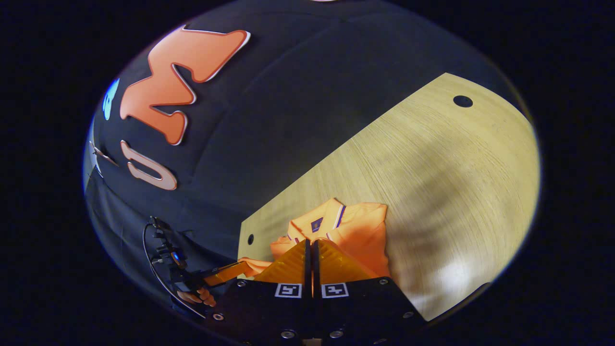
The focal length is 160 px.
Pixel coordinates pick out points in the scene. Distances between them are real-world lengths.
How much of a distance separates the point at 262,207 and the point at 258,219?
59 mm

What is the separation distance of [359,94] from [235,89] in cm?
26.8

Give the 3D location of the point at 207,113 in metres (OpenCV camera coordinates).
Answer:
(-0.226, -0.162, 0.263)

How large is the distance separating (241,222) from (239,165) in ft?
1.44

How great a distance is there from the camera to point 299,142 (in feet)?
1.27

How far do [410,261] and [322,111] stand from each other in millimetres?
369

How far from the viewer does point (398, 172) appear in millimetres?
254

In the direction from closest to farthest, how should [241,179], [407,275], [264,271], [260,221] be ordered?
[264,271] < [407,275] < [241,179] < [260,221]

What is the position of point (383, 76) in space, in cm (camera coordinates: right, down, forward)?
(17.0, -26.2, 24.9)

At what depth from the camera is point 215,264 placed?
67.8 centimetres

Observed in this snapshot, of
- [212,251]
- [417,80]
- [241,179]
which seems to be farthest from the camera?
[212,251]

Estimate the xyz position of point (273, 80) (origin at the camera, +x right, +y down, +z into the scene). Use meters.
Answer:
(-0.068, -0.215, 0.243)

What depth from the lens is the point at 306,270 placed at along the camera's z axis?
8.9 cm

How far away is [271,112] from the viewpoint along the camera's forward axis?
30.3 cm

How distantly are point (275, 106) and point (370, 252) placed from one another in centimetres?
35.9

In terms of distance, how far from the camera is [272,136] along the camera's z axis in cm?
35.9

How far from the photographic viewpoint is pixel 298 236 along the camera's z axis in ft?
1.13

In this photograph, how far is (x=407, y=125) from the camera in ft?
0.91

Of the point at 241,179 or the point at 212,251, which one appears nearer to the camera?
the point at 241,179

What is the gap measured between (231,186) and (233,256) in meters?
0.58

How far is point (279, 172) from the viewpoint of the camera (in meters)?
0.47

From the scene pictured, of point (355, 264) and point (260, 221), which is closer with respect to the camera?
point (355, 264)

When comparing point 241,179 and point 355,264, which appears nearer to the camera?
point 355,264
